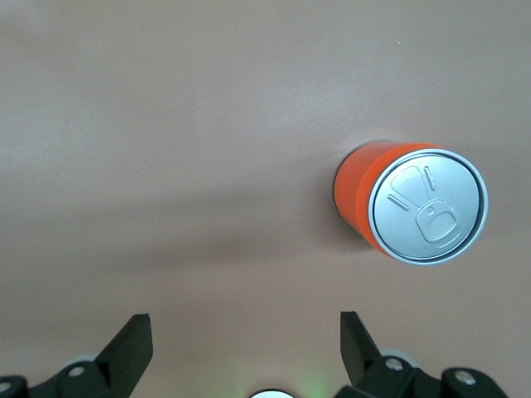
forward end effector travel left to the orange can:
27.5 centimetres
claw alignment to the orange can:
Right: 21.2 centimetres / up: 3.0 centimetres
